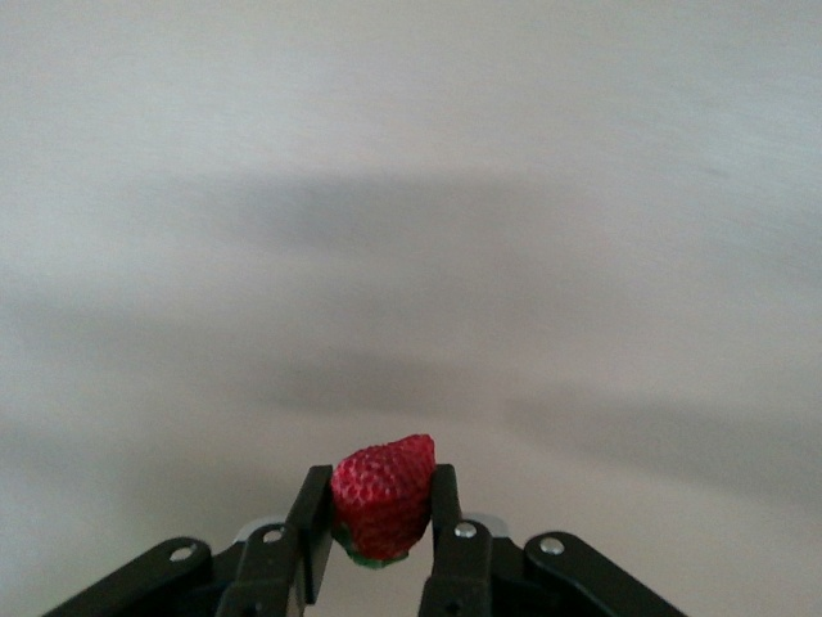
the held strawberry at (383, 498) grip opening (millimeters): 27
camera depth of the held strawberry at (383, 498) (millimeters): 132
